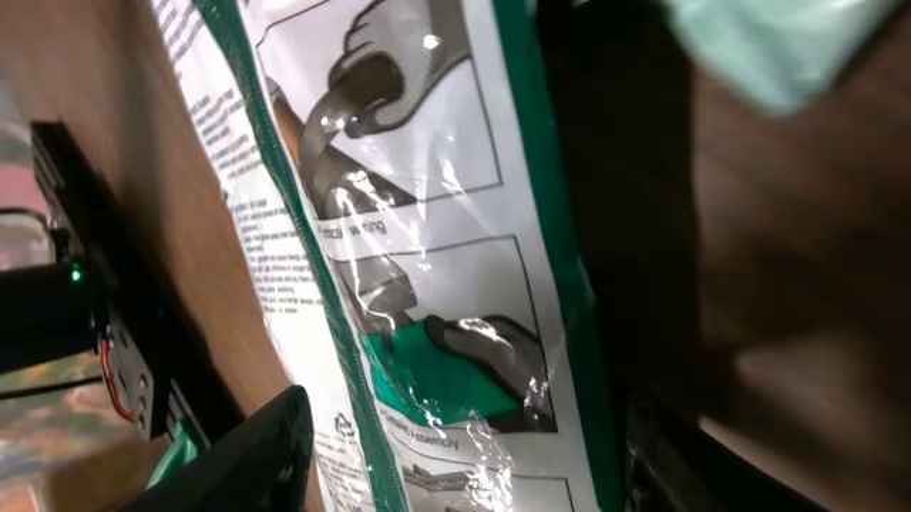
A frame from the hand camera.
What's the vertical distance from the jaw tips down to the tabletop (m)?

The drop is 0.033 m.

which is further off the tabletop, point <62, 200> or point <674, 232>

Point <62, 200> is higher.

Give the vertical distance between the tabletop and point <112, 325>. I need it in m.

Its height is 0.029 m.

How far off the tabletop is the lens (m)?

The camera is at 0.098 m.

